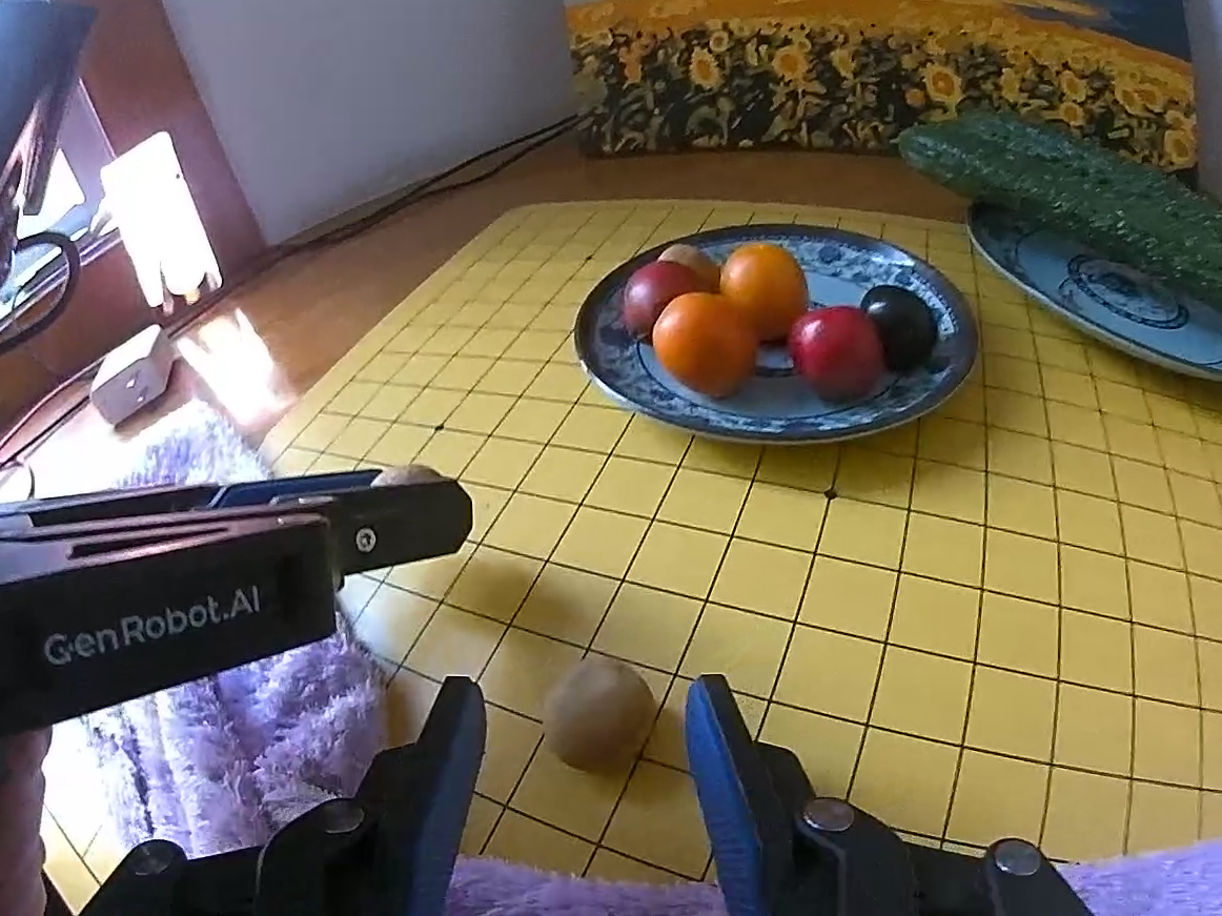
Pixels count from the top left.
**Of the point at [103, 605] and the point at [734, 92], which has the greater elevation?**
point at [103, 605]

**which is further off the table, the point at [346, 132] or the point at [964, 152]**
point at [346, 132]

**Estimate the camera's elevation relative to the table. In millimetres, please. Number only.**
137

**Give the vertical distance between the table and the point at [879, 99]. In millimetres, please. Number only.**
39

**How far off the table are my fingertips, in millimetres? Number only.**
19

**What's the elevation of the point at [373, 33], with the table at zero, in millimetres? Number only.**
151

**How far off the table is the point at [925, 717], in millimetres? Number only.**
0

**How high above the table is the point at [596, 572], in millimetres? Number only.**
0

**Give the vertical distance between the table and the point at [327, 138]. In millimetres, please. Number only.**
72

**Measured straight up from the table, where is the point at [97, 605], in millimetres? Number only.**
100

